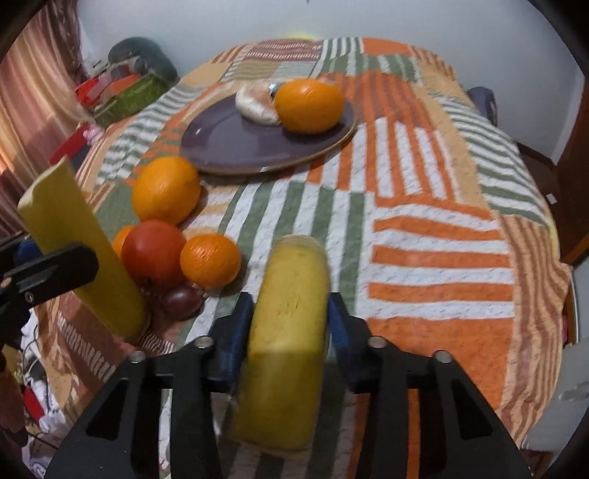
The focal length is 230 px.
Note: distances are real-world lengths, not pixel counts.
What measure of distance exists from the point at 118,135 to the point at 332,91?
1.228 ft

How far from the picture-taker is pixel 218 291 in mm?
136

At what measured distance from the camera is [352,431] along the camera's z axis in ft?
0.266

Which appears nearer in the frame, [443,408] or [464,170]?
[443,408]

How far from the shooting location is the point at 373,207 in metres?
0.161

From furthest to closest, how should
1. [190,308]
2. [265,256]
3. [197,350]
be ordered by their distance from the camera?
[265,256], [190,308], [197,350]

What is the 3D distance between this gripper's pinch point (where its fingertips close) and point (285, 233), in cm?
5.0

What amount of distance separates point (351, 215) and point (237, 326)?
11.2 centimetres

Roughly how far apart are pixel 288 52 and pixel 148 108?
354 mm

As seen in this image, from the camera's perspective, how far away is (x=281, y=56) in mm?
404

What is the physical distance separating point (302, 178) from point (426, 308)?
13.2cm

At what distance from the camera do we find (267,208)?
16.6cm

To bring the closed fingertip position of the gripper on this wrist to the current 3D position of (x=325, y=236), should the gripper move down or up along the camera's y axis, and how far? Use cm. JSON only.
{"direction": "up", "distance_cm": 4.2}

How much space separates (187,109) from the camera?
0.997 feet

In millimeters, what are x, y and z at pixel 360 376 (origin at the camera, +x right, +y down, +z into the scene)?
(24, 44, 64)

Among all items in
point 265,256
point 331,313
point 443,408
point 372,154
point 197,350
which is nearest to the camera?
point 443,408

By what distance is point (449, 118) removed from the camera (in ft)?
0.689

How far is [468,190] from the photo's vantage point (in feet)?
0.505

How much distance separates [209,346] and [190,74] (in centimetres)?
58.9

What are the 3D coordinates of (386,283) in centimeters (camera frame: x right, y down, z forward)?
(6.1, 2.4, 13.1)

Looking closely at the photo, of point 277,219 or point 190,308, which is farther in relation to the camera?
point 277,219

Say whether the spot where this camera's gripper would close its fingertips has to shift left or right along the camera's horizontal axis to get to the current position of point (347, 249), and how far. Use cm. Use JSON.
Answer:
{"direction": "right", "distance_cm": 3.8}

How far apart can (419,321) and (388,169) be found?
5.14 inches

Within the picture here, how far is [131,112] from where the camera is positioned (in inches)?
39.88

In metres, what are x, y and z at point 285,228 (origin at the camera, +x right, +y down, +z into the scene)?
(-0.002, -0.011, 0.156)

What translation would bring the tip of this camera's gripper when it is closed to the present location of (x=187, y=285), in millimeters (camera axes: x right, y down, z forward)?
(-63, -11, 0)

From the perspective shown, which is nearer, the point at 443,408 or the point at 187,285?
the point at 443,408
